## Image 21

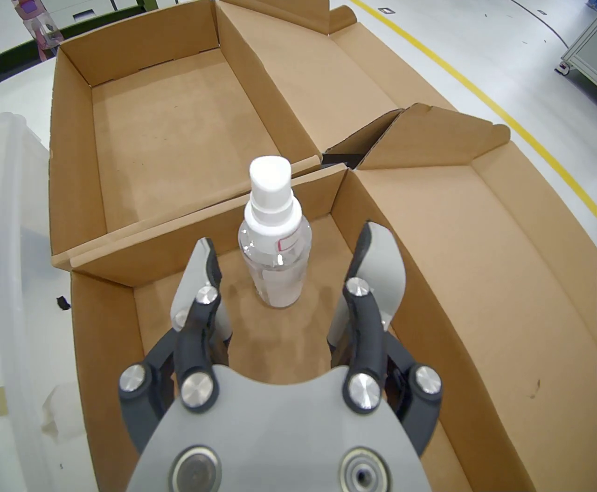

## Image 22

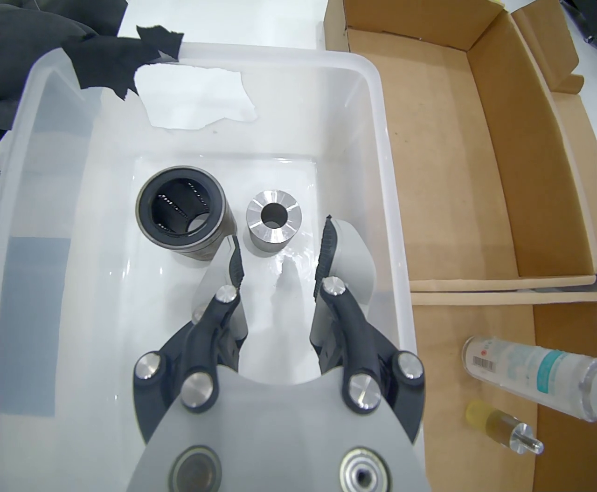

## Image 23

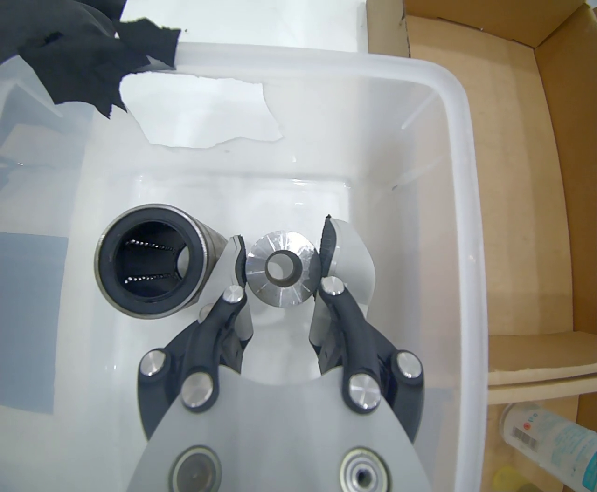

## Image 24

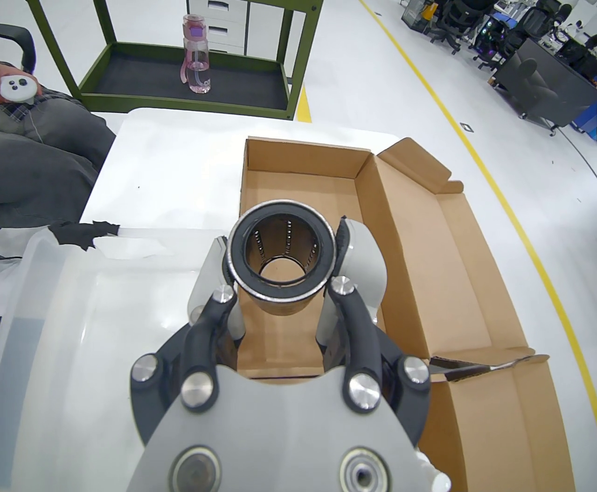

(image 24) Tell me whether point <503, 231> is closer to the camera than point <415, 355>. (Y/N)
N
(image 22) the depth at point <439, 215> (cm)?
I'd estimate 22.5 cm.
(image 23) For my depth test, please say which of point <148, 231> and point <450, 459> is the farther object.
Farther: point <148, 231>
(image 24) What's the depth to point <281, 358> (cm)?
Around 27.4 cm.
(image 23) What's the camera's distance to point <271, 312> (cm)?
About 16.6 cm from the camera.
